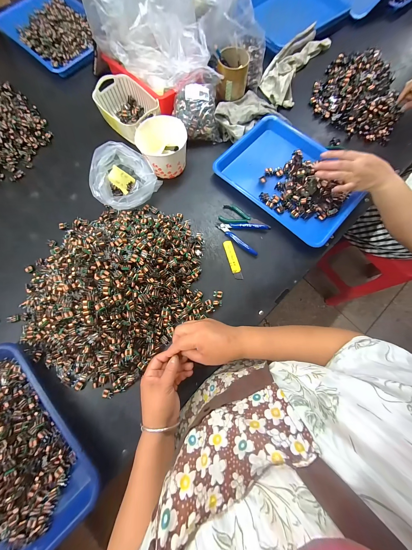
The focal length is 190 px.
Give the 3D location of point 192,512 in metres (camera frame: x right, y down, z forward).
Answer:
(-0.013, 0.236, 0.190)

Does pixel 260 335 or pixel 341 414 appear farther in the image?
pixel 260 335

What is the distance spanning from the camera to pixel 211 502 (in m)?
0.182

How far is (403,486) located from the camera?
0.134m

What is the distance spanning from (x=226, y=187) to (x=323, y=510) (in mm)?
535

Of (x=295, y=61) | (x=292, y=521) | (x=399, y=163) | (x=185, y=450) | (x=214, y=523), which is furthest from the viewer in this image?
(x=295, y=61)

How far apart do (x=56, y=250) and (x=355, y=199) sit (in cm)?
67.7

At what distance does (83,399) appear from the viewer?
37.6 centimetres

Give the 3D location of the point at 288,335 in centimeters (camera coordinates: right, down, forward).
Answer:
(14.6, 10.7, 33.7)

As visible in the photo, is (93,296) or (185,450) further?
(93,296)

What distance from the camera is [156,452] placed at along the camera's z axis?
11.20 inches

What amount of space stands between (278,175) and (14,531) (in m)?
0.865

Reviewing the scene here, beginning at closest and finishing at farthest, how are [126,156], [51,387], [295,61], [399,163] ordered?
[51,387], [126,156], [399,163], [295,61]

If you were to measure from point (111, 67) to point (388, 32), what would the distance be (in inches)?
35.84

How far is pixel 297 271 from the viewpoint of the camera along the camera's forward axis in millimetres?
443

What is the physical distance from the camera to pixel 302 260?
44.6cm

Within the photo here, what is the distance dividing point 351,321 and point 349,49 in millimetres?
1153

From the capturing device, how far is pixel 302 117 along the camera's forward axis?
1.820 feet

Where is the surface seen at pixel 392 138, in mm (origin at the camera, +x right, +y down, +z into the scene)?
(493, -361, 505)

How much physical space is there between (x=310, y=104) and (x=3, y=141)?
0.845 m

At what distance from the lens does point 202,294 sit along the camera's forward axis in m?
0.426

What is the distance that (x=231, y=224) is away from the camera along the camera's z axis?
46.6cm

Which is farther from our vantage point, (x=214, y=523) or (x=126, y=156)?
(x=126, y=156)
